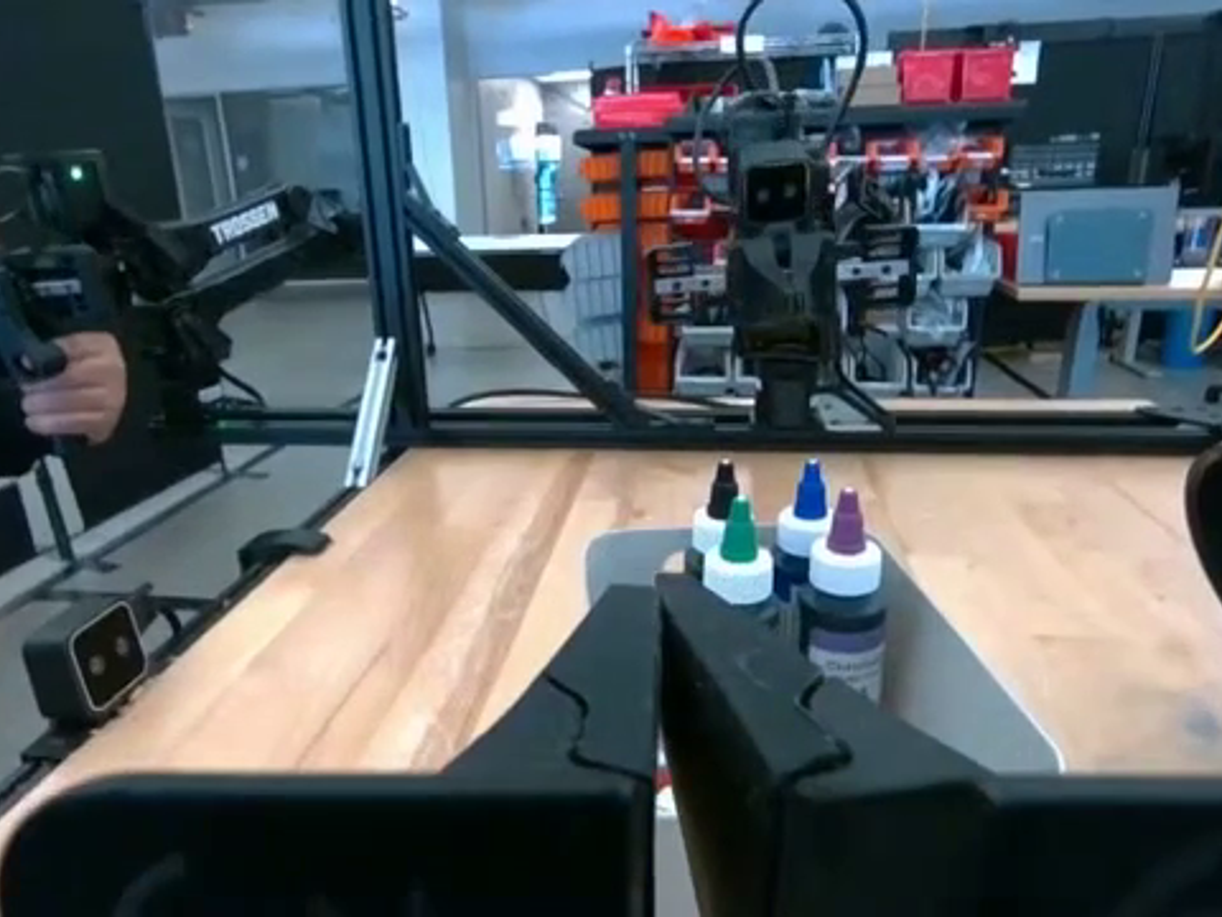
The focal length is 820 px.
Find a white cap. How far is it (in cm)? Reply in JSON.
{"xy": [843, 574], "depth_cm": 32.5}
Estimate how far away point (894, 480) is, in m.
0.67
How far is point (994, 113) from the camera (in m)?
2.05
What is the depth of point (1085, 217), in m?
2.04
